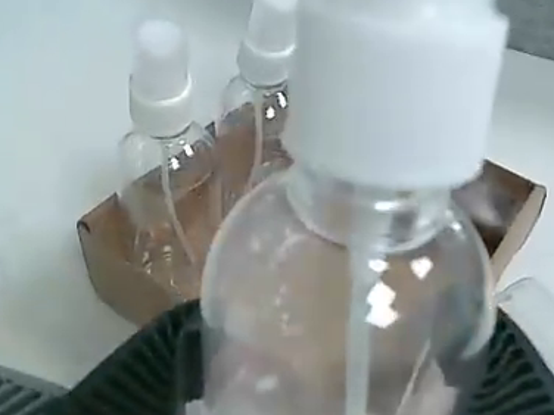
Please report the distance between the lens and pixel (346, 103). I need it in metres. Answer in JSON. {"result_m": 0.080}
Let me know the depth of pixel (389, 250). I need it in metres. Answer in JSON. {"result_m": 0.094}
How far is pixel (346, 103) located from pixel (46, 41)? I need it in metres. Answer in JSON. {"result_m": 0.445}
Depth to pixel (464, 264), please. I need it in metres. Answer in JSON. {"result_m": 0.104}
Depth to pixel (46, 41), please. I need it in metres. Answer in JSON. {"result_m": 0.478}
